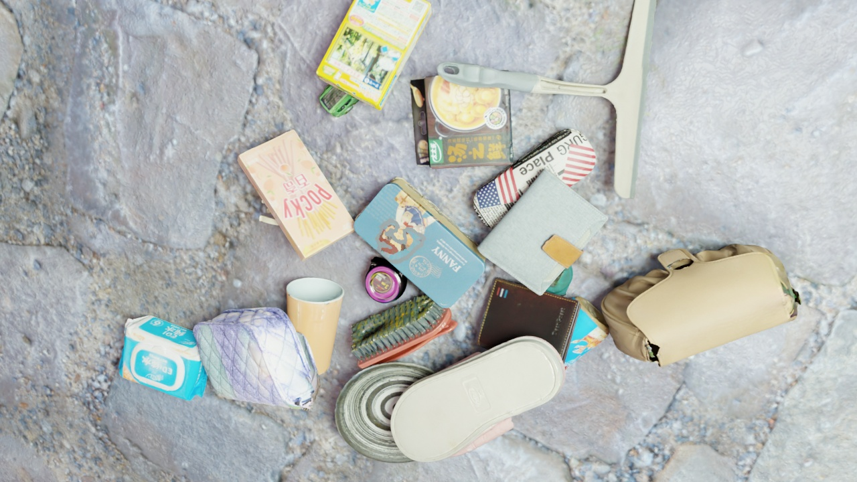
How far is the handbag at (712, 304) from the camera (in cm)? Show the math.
Edge pixels: (609, 330), (784, 268)
Actual size ≈ 21.5 cm
Size in pixels = sqrt((784 - 609)^2 + (330 - 268)^2) = 186 px
Focal length ≈ 610 px
Distance from the camera = focal length * actual size / size in pixels = 610 * 21.5 / 186 = 70.5 cm
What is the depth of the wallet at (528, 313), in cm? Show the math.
Edge pixels: (485, 310), (571, 334)
Actual size ≈ 11.5 cm
Size in pixels = sqrt((571 - 485)^2 + (334 - 310)^2) = 89 px
Distance from the camera = focal length * actual size / size in pixels = 610 * 11.5 / 89 = 78.8 cm
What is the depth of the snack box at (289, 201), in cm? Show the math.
Edge pixels: (265, 142), (329, 245)
Actual size ≈ 15.8 cm
Size in pixels = sqrt((329 - 265)^2 + (245 - 142)^2) = 121 px
Distance from the camera = focal length * actual size / size in pixels = 610 * 15.8 / 121 = 79.7 cm
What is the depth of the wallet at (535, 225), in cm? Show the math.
Edge pixels: (576, 192), (509, 275)
Actual size ≈ 12.9 cm
Size in pixels = sqrt((576 - 509)^2 + (275 - 192)^2) = 107 px
Distance from the camera = focal length * actual size / size in pixels = 610 * 12.9 / 107 = 73.5 cm
